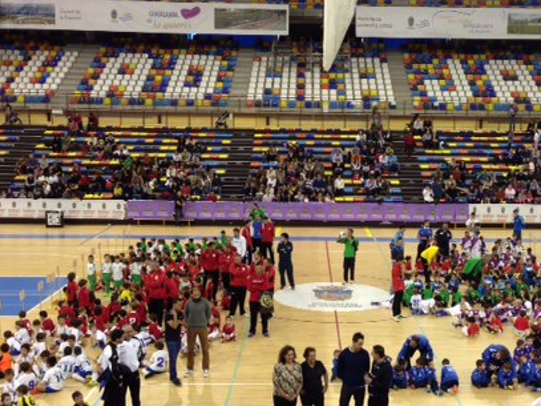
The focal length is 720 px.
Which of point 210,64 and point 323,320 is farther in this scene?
point 210,64

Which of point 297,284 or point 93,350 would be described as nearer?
point 93,350

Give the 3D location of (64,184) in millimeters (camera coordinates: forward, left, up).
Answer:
(32885, 9103, 822)

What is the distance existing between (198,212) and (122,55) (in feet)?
63.8

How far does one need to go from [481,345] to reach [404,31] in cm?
3221

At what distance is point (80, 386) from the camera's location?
43.4 feet

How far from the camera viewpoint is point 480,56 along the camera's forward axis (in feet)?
151

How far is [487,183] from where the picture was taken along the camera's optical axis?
32578 millimetres

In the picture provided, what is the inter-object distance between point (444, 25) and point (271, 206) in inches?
780

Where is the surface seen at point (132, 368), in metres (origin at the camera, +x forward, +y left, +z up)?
(10.69, 2.00, -2.40)

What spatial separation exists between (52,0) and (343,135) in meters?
19.7

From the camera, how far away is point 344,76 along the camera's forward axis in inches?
1745

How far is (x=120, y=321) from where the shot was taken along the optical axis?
46.6ft

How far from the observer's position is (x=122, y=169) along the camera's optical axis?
3361cm

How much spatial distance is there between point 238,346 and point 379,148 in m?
23.2

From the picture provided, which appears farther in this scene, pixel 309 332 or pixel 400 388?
pixel 309 332

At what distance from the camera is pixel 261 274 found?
50.1 feet

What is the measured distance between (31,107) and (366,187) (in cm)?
2090

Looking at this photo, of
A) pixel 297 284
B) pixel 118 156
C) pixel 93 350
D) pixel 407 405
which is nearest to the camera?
pixel 407 405

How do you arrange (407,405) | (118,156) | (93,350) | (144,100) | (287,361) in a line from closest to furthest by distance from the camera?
1. (287,361)
2. (407,405)
3. (93,350)
4. (118,156)
5. (144,100)

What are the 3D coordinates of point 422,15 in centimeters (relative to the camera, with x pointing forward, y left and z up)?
(4406, -934, 1156)

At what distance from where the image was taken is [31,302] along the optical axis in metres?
18.7

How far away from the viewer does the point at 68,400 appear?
12.5 m
